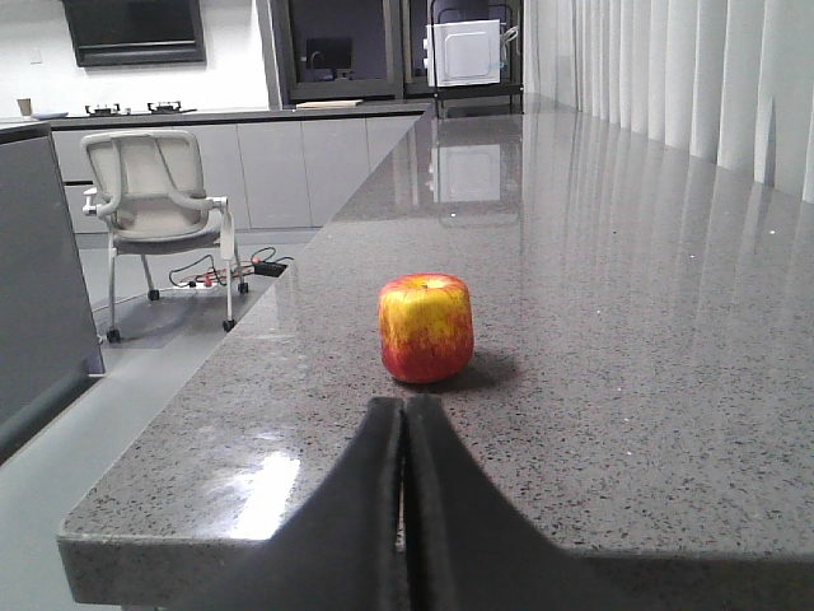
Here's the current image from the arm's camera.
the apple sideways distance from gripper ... Right: 0.6 inches.
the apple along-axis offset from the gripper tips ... 10.3 inches.
